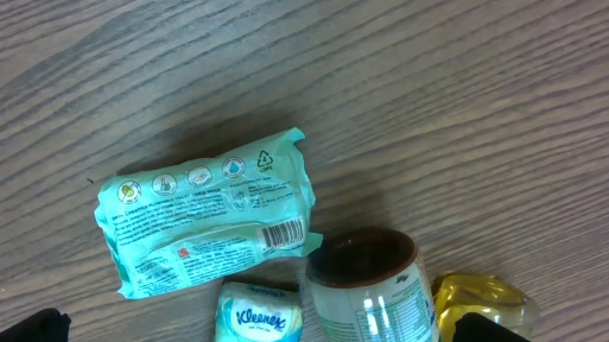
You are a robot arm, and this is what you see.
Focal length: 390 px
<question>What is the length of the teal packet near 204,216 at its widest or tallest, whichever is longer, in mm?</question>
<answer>120</answer>
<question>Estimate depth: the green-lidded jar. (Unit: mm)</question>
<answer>201</answer>
